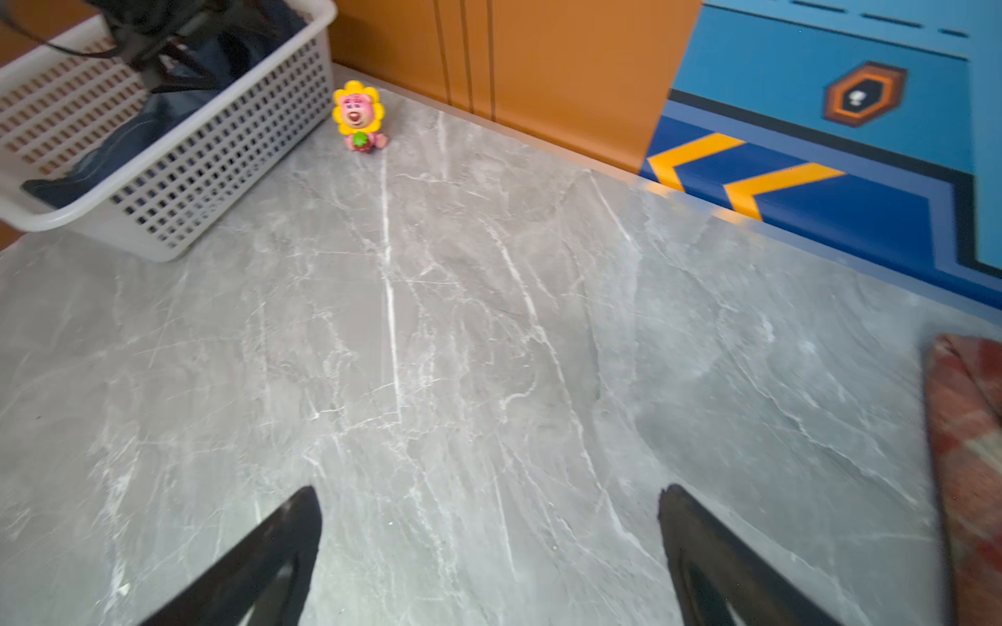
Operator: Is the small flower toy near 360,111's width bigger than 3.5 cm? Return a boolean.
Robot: true
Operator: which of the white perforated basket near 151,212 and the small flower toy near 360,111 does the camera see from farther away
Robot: the small flower toy
